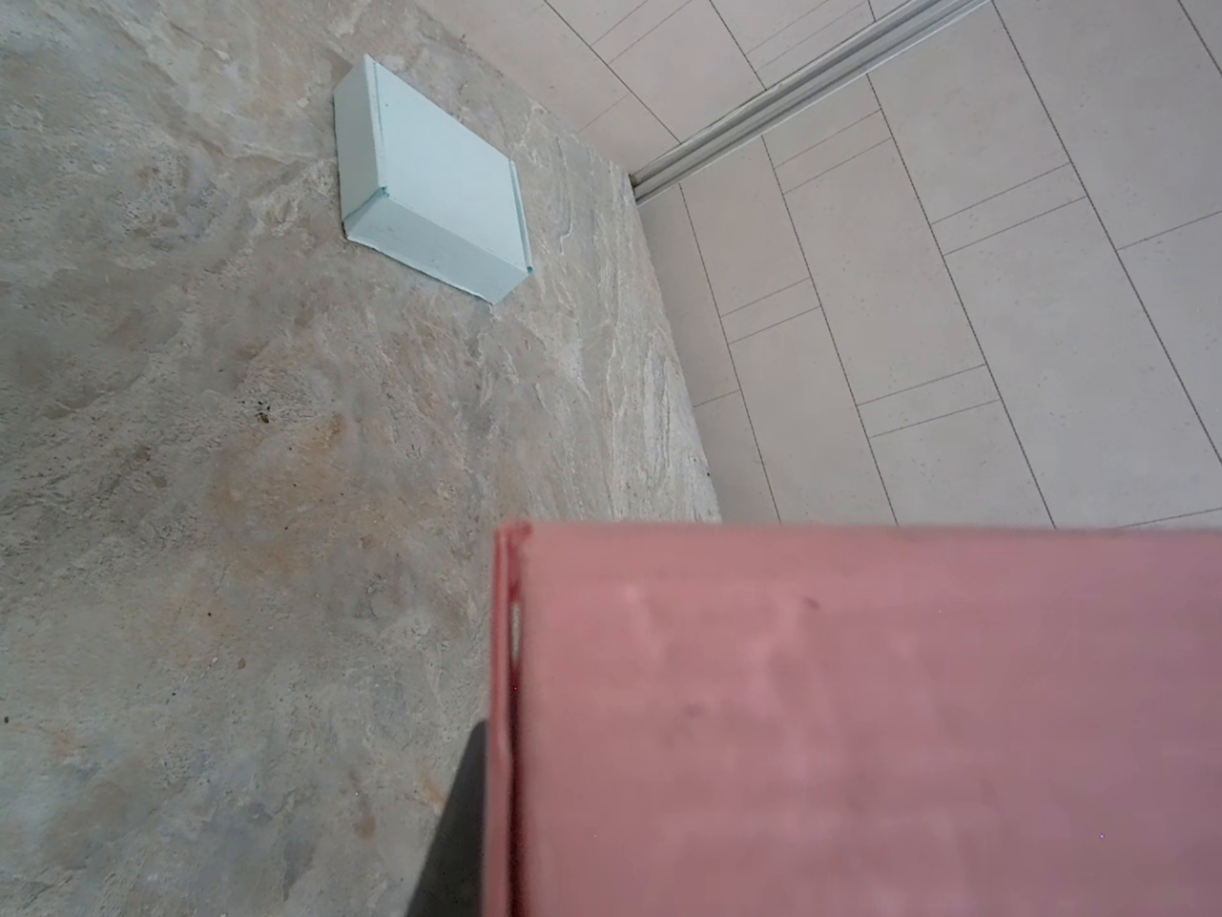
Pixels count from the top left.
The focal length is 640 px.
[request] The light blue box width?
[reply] Approx. 16.8 cm.
